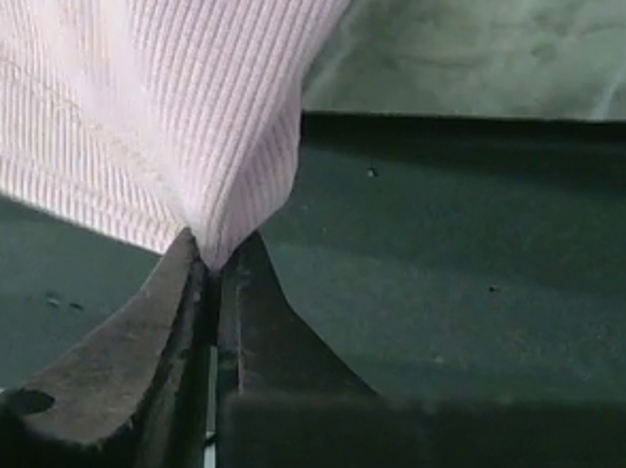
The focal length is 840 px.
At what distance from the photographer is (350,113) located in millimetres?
157

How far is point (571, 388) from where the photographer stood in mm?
190

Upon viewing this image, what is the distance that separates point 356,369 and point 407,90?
3.33 inches

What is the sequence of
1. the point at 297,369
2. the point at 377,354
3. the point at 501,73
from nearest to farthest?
the point at 297,369
the point at 501,73
the point at 377,354

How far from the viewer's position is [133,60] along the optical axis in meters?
0.13

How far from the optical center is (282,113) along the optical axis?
0.13 m

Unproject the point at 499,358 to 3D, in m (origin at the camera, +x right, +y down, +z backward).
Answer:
(0.040, 0.027, -0.191)

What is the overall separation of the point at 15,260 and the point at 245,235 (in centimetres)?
11.2

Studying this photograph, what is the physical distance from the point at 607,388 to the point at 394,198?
0.06m

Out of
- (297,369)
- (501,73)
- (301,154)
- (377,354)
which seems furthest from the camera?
(377,354)

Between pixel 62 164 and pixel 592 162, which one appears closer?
pixel 592 162

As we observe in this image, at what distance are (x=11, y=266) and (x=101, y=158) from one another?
80 millimetres

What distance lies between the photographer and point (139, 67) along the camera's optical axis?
0.423 ft

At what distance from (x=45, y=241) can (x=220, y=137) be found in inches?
4.10

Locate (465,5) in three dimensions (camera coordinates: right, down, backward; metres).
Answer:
(0.024, -0.037, -0.133)

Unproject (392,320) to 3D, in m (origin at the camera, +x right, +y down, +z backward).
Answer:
(0.018, 0.019, -0.193)

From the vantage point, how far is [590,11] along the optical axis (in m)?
0.13

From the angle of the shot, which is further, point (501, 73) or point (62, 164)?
point (62, 164)

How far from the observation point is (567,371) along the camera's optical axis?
18.6 centimetres

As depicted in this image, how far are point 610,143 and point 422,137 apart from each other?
0.03m

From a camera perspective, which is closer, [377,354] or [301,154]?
[301,154]

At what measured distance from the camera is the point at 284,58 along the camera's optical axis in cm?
12.5

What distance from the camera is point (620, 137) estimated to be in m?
0.14
